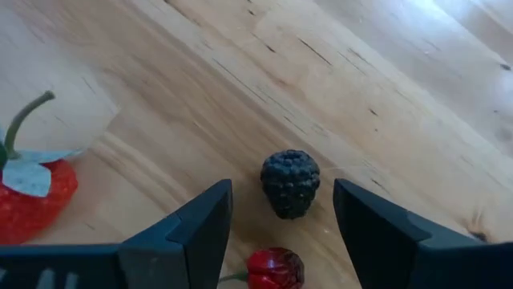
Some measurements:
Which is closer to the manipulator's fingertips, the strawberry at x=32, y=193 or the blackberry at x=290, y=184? the blackberry
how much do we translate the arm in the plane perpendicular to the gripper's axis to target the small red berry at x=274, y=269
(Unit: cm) left: 0.6 cm and down: 2.1 cm
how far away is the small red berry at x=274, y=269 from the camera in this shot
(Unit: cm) about 9.7 cm
